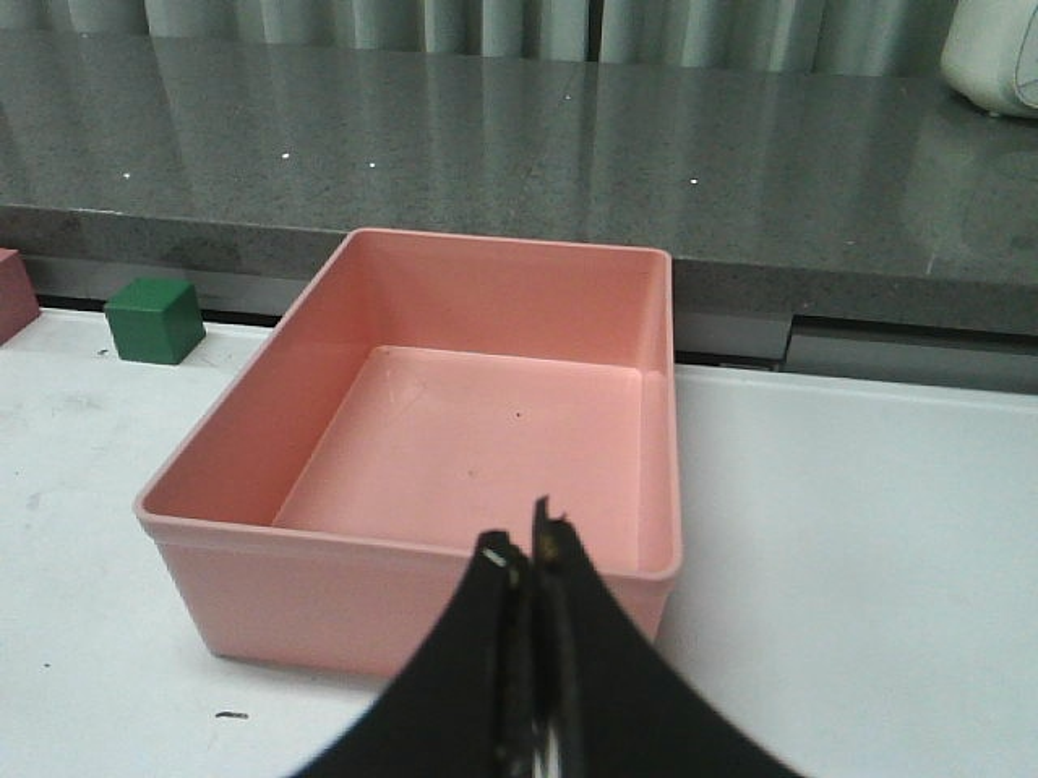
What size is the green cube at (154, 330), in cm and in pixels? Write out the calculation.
Real size ~ 6.6 cm
Edges: (154, 279), (154, 362)
Size in pixels = 362 - 279 = 83 px
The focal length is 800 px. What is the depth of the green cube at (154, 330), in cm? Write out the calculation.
Distance from the camera = focal length * real size / size in pixels = 800 * 6.6 / 83 = 63.6 cm
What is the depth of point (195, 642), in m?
0.414
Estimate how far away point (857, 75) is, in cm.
106.8
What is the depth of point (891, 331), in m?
0.619
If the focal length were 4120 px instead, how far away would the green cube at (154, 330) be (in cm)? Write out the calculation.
Distance from the camera = focal length * real size / size in pixels = 4120 * 6.6 / 83 = 327.6 cm
